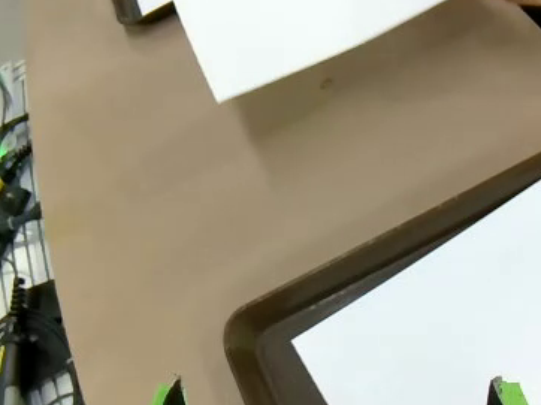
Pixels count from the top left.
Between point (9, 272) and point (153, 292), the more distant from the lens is point (9, 272).
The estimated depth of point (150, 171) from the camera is 0.579 m.
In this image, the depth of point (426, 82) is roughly 0.530 m.
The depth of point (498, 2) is 0.551 m.
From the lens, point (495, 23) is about 0.540 m away.
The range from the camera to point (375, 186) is 0.496 m.
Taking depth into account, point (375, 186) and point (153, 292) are 0.237 m apart.
